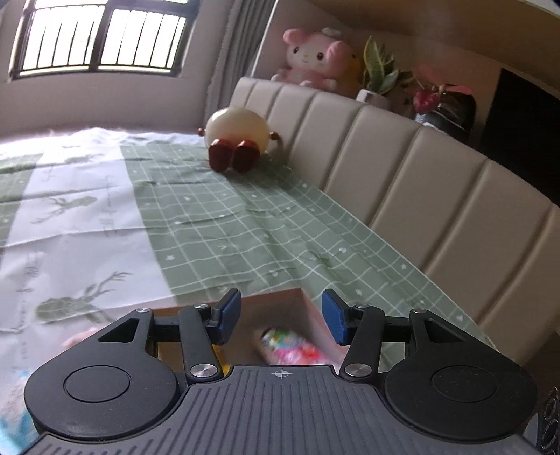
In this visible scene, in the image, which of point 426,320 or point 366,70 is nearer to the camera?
point 426,320

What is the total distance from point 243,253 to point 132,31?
1.93m

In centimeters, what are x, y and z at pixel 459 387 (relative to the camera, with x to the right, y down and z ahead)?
(4.4, 3.9, 4.5)

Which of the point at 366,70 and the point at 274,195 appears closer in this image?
the point at 274,195

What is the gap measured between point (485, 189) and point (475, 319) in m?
0.29

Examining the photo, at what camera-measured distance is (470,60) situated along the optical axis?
775 millimetres

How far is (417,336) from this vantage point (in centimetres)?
7.1

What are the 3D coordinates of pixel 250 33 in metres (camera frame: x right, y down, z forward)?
(-0.241, -1.482, 1.547)

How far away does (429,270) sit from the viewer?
54.0 centimetres

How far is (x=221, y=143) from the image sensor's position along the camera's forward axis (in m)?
0.75

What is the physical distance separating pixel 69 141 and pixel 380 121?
1.06 meters

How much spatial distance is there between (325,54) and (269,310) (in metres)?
1.17

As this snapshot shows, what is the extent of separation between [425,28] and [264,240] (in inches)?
48.73

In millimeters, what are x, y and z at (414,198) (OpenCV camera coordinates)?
(314, -75, 563)

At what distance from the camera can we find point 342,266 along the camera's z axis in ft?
1.70

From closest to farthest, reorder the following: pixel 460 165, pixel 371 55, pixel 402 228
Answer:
pixel 460 165, pixel 402 228, pixel 371 55

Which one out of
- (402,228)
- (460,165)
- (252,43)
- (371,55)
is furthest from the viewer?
(252,43)

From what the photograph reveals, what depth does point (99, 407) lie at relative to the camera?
3.8cm

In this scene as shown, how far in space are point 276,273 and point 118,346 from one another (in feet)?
1.26

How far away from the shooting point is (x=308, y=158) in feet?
2.65

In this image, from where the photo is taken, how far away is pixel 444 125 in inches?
25.24

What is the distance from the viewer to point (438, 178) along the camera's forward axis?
1.693 ft

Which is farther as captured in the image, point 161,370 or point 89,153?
point 89,153
